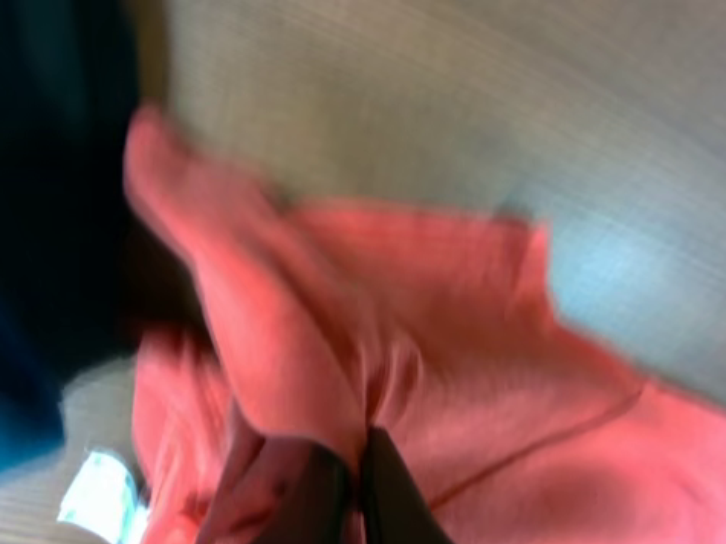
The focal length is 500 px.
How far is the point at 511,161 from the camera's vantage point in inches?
8.88

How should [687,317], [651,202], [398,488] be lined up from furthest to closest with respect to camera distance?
[687,317] > [651,202] > [398,488]

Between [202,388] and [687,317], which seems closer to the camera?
[202,388]

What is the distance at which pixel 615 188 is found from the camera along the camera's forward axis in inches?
9.66

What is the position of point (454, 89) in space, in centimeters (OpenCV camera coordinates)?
(3.8, -7.6, 20.8)

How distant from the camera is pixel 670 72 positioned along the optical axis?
0.23 m

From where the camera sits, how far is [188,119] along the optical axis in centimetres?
18.5

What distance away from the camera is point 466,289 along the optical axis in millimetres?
242

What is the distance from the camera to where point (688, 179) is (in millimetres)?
255

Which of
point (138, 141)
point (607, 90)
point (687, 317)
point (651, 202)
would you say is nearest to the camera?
point (138, 141)

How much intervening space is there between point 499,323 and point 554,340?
0.121 feet

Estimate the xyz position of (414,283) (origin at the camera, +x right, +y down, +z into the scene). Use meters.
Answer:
(0.024, 0.005, 0.232)

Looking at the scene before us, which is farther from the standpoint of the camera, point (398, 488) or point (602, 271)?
point (602, 271)

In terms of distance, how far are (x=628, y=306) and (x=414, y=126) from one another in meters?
0.16

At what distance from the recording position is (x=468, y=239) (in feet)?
0.76

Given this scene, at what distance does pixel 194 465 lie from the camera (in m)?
0.21

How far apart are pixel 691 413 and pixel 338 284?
25.6 cm

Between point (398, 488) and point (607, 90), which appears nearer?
point (398, 488)

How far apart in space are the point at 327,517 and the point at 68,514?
0.723 feet

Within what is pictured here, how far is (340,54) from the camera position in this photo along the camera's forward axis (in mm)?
192

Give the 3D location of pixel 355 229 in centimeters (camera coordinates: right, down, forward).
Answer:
(-0.3, -1.8, 21.7)

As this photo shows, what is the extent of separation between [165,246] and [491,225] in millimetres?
144

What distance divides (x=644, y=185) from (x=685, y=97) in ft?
0.15
